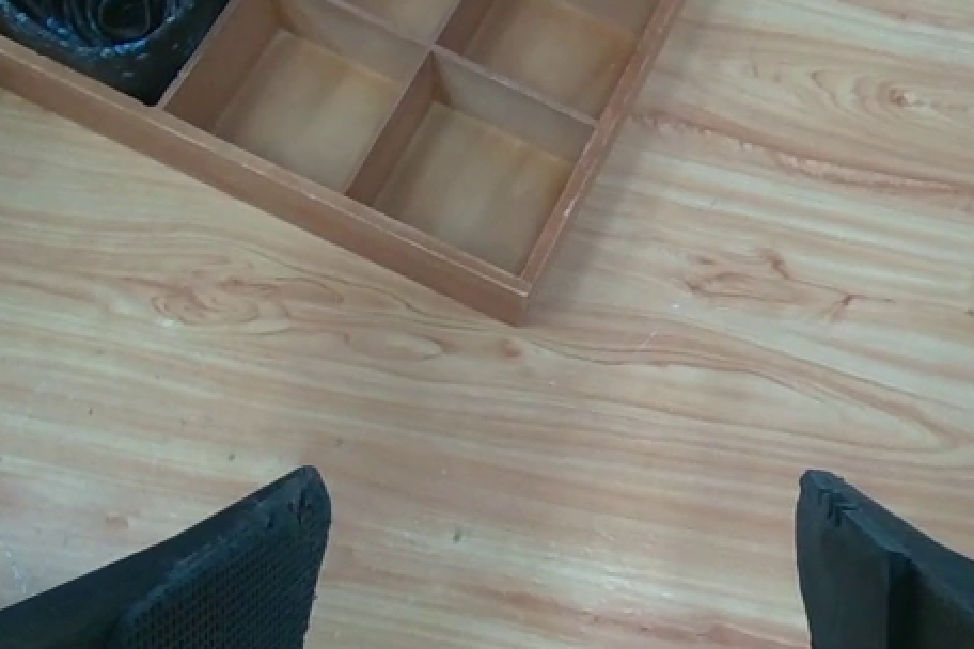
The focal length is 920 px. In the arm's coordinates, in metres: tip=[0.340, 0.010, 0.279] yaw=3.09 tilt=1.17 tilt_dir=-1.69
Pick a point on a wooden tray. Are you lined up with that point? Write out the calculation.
Wooden tray: at (398, 101)
Going straight down, the gripper lands at: (493, 596)
Gap right in the image ≈ -0.051 m
Gap up in the image ≈ 0.214 m
Image right, in the arm's axes = (cos(yaw), sin(yaw)) = (cos(3.09), sin(3.09)) = (-0.999, 0.052)
Image up, in the arm's axes = (-sin(yaw), cos(yaw)) = (-0.052, -0.999)
Move = gap right × image right + gap up × image up = -0.051 × (-0.999, 0.052) + 0.214 × (-0.052, -0.999) = (0.040, -0.216) m
New position = tip + move = (0.340, 0.010) + (0.040, -0.216) = (0.380, -0.206) m
Length of the move = √(0.040² + (-0.216)²) = 0.220 m
Lined up (within 0.02 m)? 0.220 ≥ 0.02, so no
